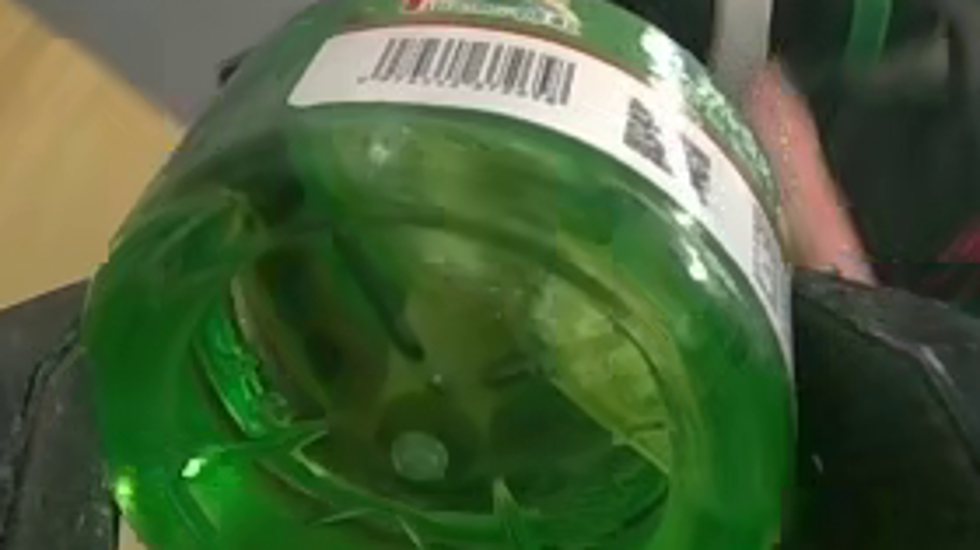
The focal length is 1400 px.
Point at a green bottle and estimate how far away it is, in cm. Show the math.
Position in the image: (446, 383)
Edges: (85, 336), (789, 336)
Size in the image = 789 - 85 = 704 px
Real size: about 4.4 cm
Depth = focal length * real size / size in the image = 1400 * 4.4 / 704 = 8.8 cm
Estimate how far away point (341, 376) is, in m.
0.092
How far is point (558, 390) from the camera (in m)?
0.087
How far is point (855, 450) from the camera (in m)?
0.081
